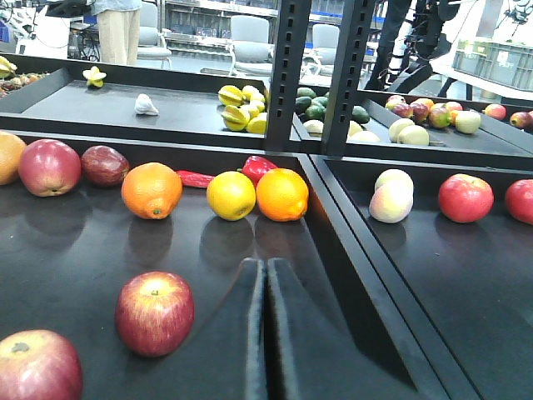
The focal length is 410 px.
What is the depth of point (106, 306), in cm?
49.2
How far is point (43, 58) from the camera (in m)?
1.48
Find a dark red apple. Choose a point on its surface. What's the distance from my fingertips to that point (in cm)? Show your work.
Where the fingertips would meet: pixel (265, 290), depth ~ 12.0 cm
Dark red apple: pixel (104, 167), depth ~ 74.2 cm
Ahead = object depth - fingertip depth = 74.2 - 12.0 = 62.2 cm
Right of the fingertips ~ -28.9 cm
Down from the fingertips ~ -6.6 cm
Distance = sqrt(ahead**2 + right**2 + down**2) = sqrt(62.2**2 + (-28.9)**2 + (-6.6)**2) = 68.9 cm
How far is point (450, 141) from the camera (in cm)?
136.0
